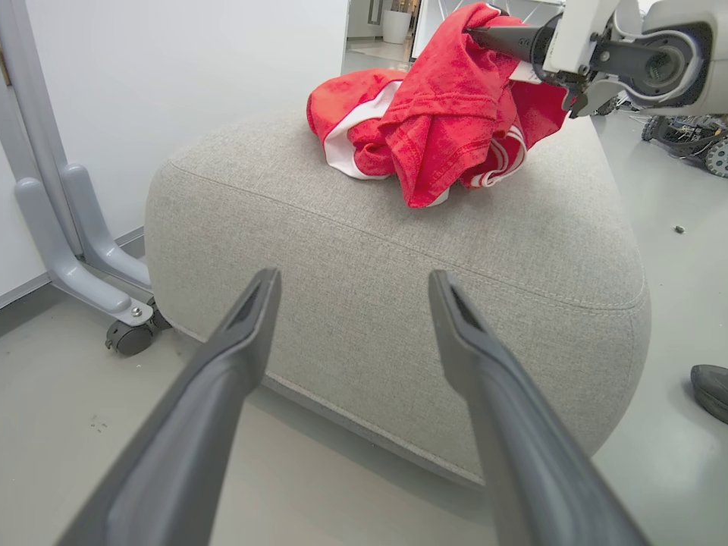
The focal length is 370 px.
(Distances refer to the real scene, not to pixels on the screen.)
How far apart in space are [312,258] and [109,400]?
1.314ft

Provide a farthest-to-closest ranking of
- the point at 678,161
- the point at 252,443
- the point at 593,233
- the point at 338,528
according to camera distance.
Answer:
the point at 678,161, the point at 252,443, the point at 338,528, the point at 593,233

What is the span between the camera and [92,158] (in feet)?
1.89

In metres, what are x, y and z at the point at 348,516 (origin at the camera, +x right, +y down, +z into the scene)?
(-0.018, 0.292, 0.447)

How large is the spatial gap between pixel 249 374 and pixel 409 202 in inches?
10.14

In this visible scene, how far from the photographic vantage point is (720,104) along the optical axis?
21.3cm

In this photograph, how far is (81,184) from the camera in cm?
56.3

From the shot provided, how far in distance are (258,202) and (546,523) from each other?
1.149 feet

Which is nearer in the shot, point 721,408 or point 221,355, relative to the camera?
point 221,355

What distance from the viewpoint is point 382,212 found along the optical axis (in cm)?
34.3

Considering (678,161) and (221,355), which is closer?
(221,355)

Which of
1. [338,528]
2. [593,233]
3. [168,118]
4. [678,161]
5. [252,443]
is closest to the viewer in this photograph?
[593,233]

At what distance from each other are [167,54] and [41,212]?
1.160 feet

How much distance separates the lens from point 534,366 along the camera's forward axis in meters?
0.31

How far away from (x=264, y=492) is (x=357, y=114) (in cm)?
44.7

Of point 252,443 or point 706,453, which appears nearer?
point 252,443

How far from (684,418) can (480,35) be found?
72.5 cm

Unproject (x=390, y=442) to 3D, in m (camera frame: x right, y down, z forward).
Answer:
(0.031, 0.195, 0.434)

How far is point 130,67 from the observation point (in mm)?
580

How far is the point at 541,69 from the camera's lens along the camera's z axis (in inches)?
10.42

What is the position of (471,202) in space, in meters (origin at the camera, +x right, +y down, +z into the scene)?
(0.102, -0.067, 0.355)

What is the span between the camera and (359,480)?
48.1 centimetres

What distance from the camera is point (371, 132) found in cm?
34.1
